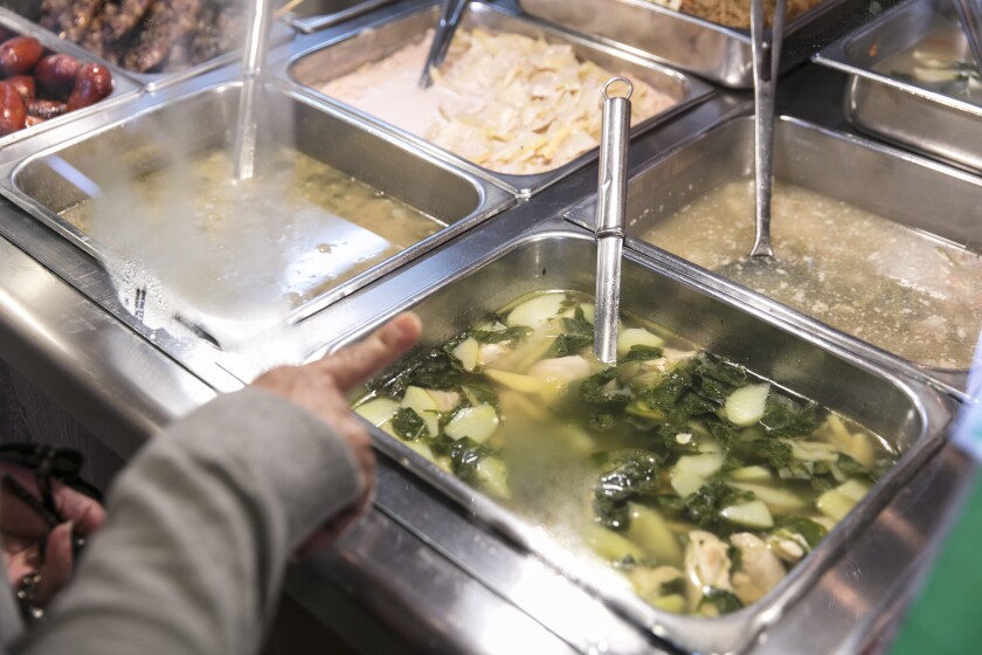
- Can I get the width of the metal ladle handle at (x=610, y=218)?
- 19mm
